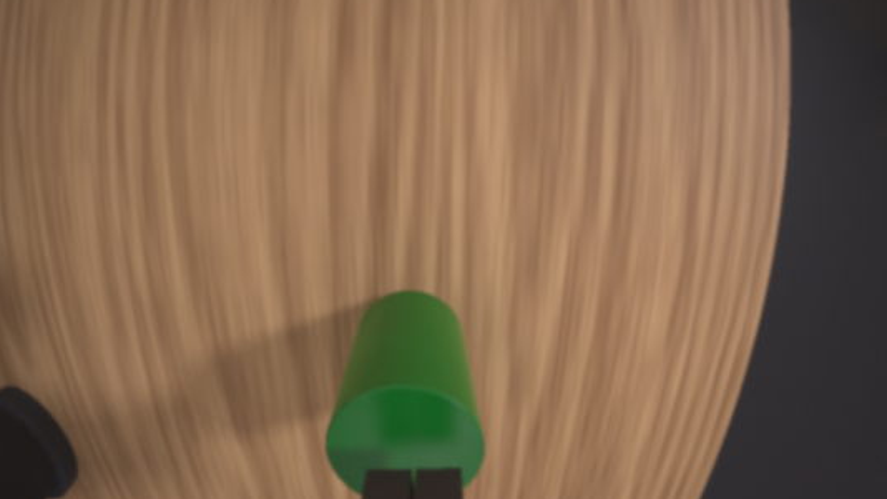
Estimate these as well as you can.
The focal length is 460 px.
To line the hand up with the cylinder at (x=406, y=395), how far left or right, and how far up or down?
Move 3mm to the left and 22mm up.
What left/right and up/down correction puts the spot at (x=85, y=40) dead ahead of the jaws?
I'd say 170mm to the left and 158mm up.
The cylinder at (x=406, y=395): still ahead of the fingertips after they advance 40mm in the direction they face? True or false?
false
Report the distance the spot at (x=85, y=40) lies ahead of the fingertips along the gripper's heading.
About 93mm.
